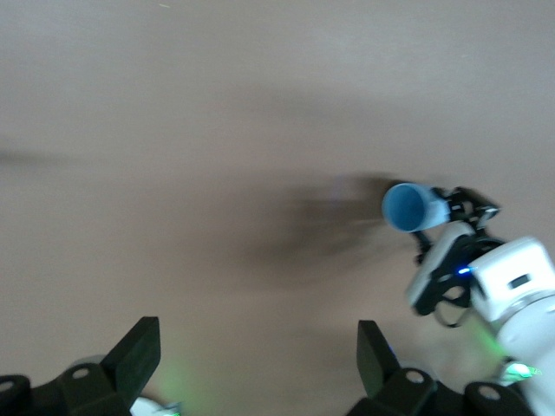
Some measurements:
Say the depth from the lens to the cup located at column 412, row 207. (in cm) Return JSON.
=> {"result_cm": 49.8}
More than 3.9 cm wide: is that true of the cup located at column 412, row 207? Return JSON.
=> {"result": true}
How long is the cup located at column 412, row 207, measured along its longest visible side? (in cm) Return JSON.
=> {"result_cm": 10.5}
